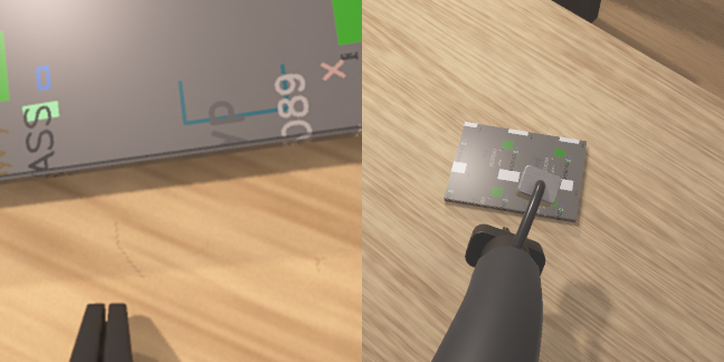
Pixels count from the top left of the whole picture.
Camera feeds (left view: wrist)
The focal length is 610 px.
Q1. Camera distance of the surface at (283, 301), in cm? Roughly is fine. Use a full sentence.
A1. The surface at (283, 301) lies at roughly 14 cm from the camera.

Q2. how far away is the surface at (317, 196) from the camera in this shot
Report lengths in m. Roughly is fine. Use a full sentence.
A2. From the viewpoint of this photo, the surface at (317, 196) is 0.14 m away.

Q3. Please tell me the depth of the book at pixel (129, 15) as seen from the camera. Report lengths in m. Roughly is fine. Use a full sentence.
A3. Seen from the camera, the book at pixel (129, 15) lies at a depth of 0.13 m.

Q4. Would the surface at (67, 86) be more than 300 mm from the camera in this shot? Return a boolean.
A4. False

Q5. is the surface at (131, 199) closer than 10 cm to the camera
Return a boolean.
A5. False

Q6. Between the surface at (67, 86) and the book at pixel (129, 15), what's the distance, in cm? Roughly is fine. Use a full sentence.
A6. The real-world distance between the surface at (67, 86) and the book at pixel (129, 15) is approximately 2 cm.

